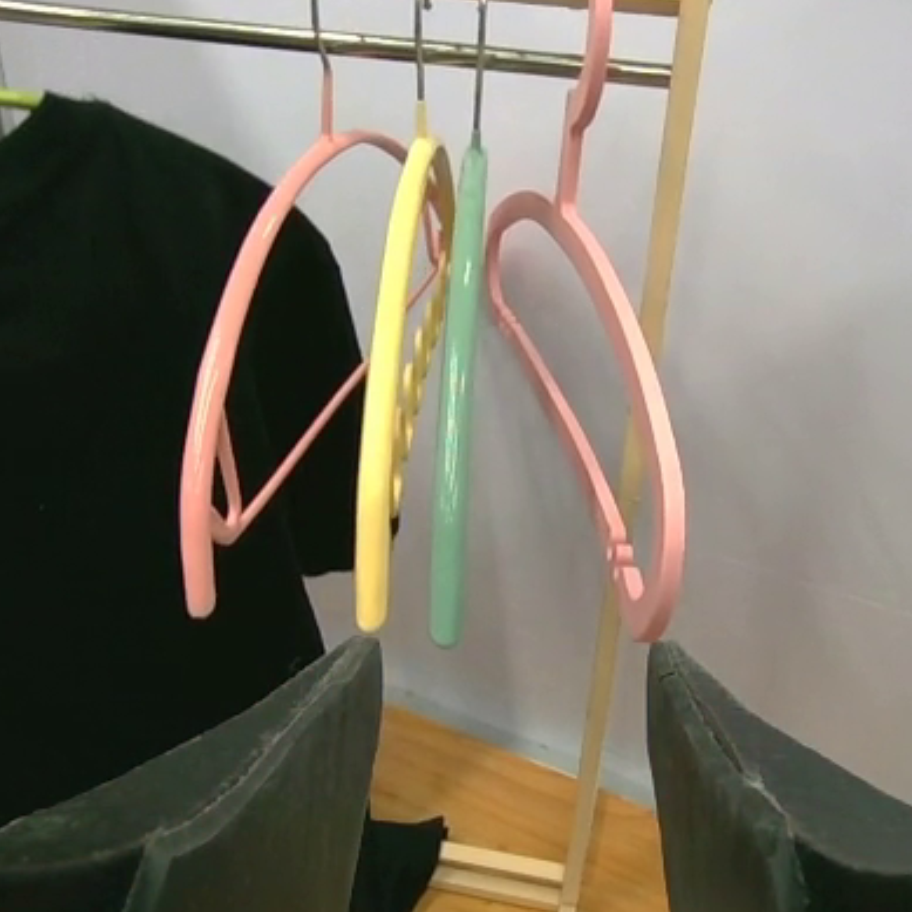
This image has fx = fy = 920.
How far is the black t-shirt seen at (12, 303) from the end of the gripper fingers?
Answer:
15.8in.
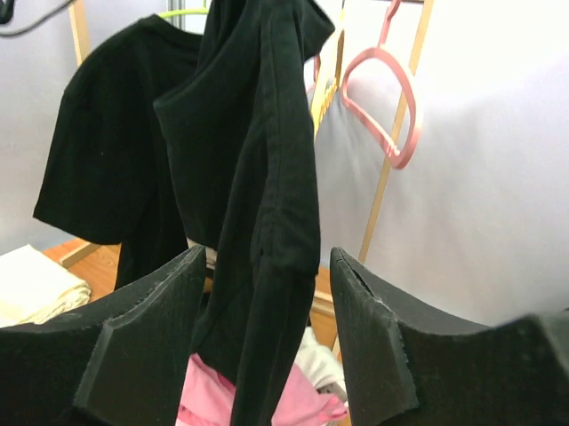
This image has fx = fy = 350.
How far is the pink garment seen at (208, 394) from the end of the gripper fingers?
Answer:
11.4in.
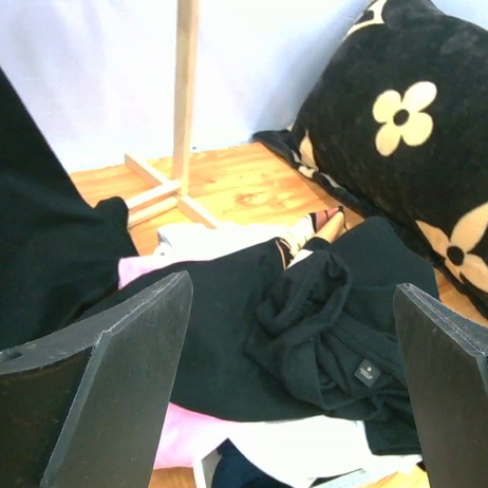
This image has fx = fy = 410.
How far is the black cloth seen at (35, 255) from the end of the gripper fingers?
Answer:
16.5in.
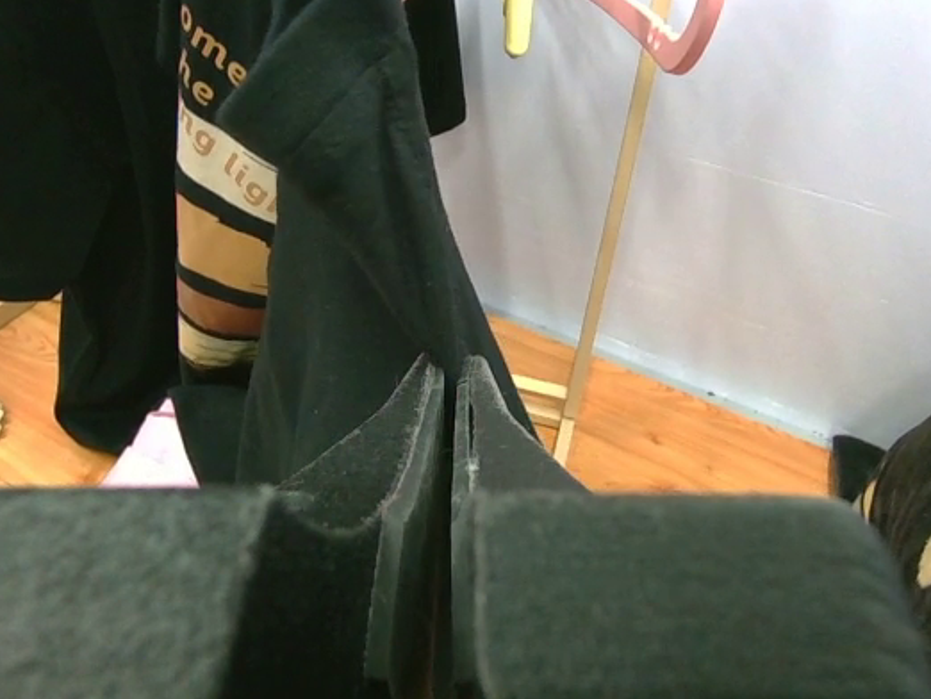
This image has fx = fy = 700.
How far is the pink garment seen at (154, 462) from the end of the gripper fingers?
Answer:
11.6in.
